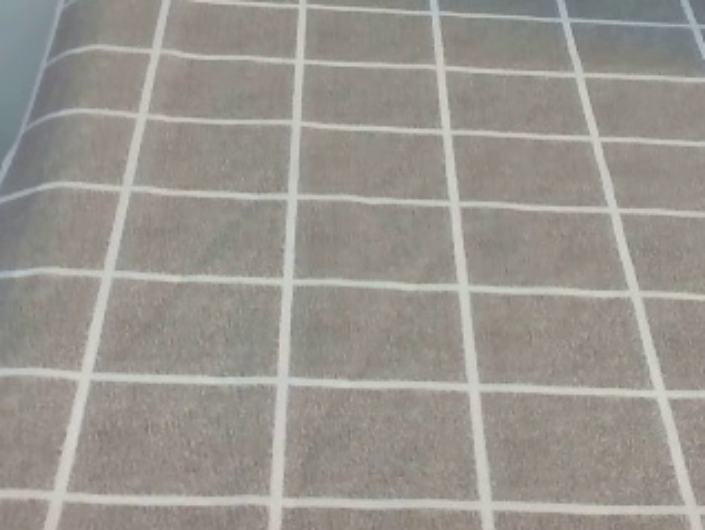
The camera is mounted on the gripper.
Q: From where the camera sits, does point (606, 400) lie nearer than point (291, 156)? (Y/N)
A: Y
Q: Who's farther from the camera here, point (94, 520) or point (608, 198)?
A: point (608, 198)
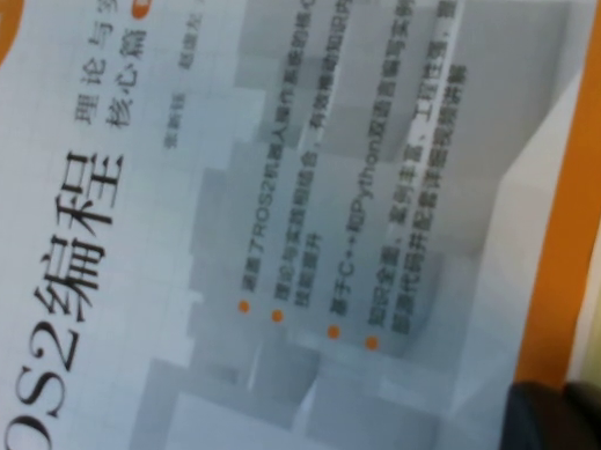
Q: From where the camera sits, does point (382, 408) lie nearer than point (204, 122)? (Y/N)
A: Y
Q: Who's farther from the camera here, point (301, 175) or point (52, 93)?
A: point (52, 93)
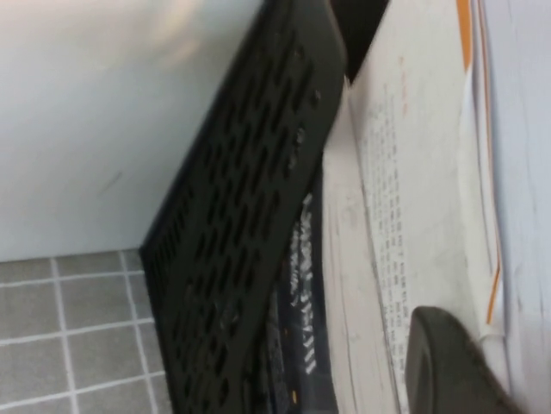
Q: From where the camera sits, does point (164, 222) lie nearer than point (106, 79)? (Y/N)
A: N
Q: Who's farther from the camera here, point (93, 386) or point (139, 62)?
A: point (93, 386)
